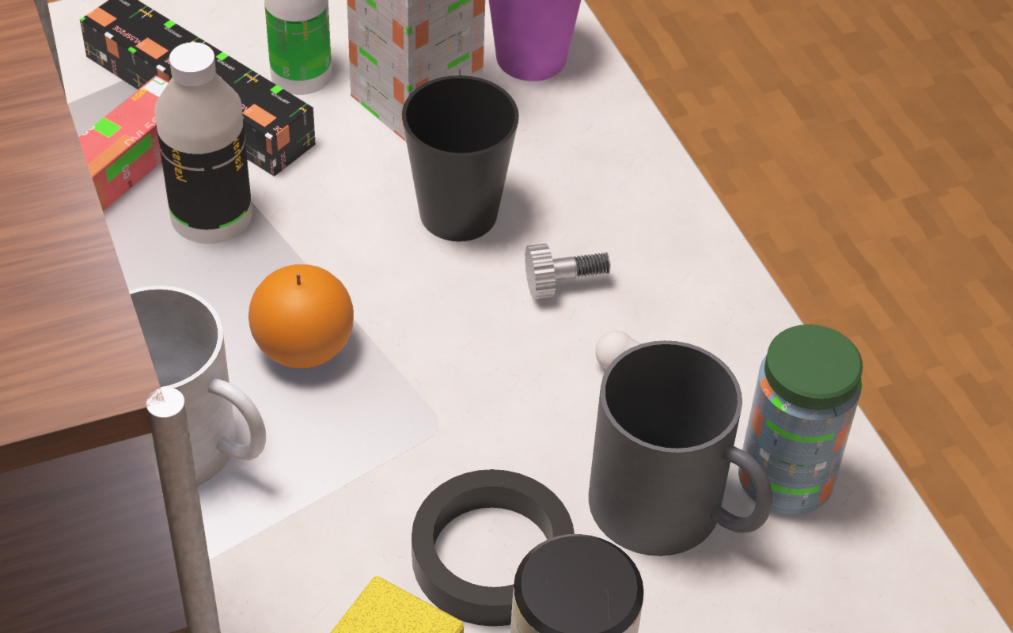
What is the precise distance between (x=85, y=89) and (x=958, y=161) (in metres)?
1.49

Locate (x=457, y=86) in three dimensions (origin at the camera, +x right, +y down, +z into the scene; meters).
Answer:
(-0.036, -0.166, 1.358)

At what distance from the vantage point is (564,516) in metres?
1.20

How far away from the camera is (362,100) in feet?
4.83

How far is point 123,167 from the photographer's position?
1388 millimetres

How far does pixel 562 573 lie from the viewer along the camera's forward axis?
107.2 cm

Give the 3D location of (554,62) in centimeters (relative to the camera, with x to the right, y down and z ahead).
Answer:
(3.8, -20.1, 149.0)

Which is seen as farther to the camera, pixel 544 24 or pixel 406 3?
pixel 544 24

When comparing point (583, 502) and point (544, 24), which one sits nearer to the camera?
point (583, 502)

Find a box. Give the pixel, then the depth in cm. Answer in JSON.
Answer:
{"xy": [145, 54], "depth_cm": 144.7}

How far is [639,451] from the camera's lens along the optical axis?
1.14 meters

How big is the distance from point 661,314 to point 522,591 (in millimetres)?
339

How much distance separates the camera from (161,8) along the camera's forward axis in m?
1.54

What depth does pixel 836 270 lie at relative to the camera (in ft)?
8.12

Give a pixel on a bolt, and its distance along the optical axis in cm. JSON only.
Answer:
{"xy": [559, 268], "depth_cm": 133.8}

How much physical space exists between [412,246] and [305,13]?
200 mm

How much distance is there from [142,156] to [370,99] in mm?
182

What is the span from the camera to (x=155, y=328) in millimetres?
1234

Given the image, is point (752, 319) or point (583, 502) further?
point (752, 319)
